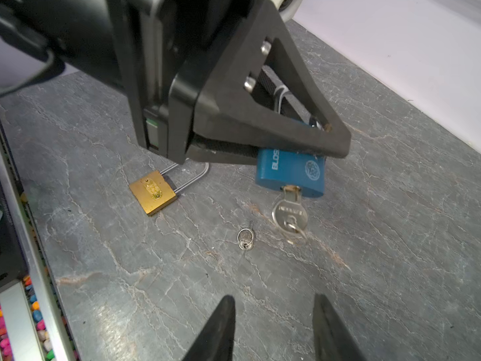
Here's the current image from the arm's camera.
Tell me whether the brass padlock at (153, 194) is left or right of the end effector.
left
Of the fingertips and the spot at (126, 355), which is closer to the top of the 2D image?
the fingertips
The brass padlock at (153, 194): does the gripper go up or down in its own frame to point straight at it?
down
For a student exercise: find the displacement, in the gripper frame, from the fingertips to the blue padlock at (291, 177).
right: 10 millimeters; up: 40 millimeters; forward: 36 millimeters
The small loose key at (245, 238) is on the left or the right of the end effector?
left
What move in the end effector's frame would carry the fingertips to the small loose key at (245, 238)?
left: 36 millimeters; down: 124 millimeters; forward: 187 millimeters
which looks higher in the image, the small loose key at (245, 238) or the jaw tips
the small loose key at (245, 238)
